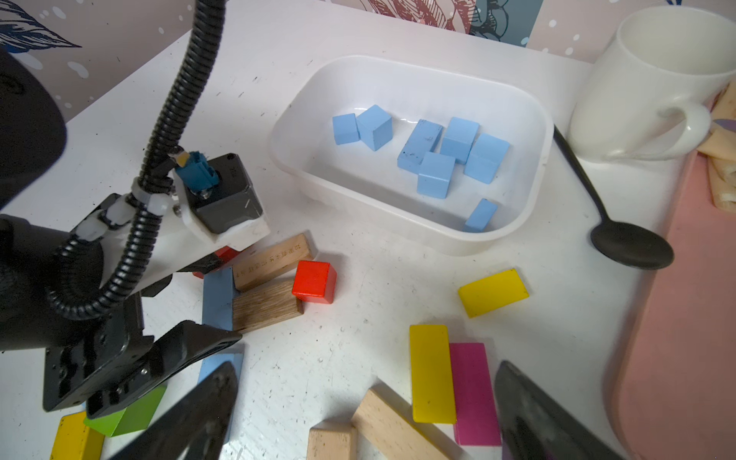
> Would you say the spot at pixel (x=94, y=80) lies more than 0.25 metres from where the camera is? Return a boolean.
true
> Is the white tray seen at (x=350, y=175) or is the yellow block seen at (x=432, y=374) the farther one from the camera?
The white tray is deeper.
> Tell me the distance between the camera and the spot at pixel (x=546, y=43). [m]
I'd estimate 0.369 metres.
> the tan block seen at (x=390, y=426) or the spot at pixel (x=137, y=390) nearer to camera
The closer one is the spot at pixel (x=137, y=390).
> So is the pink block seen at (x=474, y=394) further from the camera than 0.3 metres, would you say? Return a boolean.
false
